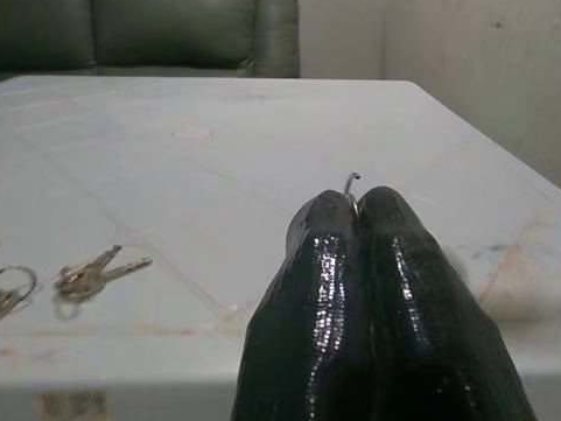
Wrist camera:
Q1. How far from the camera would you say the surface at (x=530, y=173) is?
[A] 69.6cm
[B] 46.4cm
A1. [B] 46.4cm

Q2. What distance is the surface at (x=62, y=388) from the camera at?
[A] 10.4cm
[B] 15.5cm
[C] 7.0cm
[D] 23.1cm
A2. [D] 23.1cm

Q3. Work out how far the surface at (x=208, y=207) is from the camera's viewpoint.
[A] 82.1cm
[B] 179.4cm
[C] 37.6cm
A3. [C] 37.6cm

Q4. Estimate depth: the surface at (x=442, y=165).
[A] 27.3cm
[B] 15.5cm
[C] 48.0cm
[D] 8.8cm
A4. [C] 48.0cm

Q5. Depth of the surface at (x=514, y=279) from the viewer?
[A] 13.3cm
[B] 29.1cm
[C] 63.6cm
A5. [B] 29.1cm

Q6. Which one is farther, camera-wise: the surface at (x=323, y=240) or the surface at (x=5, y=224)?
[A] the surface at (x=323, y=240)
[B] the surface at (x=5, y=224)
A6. [B] the surface at (x=5, y=224)

